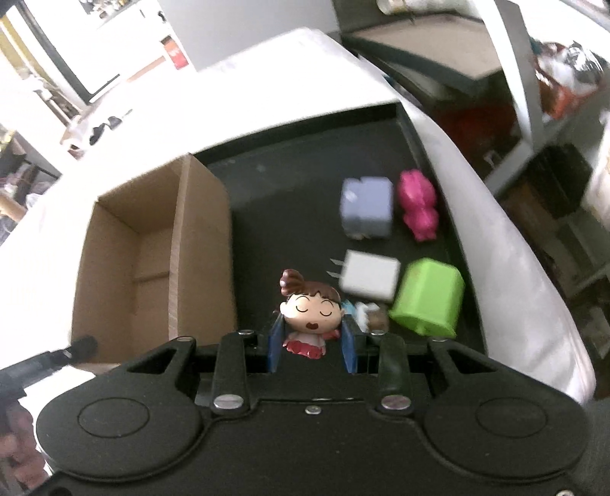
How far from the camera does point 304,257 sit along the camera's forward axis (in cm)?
22.3

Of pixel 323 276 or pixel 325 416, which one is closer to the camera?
pixel 325 416

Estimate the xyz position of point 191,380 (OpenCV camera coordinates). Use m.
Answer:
(-0.045, 0.050, 0.073)

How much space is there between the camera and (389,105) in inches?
8.88

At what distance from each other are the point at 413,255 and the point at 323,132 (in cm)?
17.1

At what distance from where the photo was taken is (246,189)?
0.255 meters

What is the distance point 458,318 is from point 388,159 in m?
0.175

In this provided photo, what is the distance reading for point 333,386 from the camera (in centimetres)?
18.3

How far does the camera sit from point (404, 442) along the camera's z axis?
37 mm

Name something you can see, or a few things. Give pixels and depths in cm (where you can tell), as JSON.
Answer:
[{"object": "lavender block", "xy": [366, 208], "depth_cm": 19.2}, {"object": "box", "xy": [152, 251]}, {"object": "tray", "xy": [286, 182], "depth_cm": 24.7}, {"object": "white charger", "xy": [370, 278], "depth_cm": 18.9}, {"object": "green block", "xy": [429, 301]}, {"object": "small cartoon girl figurine", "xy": [310, 312], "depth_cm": 11.9}]

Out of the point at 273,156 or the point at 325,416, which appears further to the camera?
the point at 273,156

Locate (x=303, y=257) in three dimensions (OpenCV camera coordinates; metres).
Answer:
(-0.005, 0.006, 0.223)

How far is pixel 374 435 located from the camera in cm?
4.1

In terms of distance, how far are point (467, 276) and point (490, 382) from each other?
0.450ft

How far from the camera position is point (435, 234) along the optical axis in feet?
0.660

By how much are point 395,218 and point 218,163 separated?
224 millimetres

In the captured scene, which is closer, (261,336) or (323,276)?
(261,336)

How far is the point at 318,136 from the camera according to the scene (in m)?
0.256
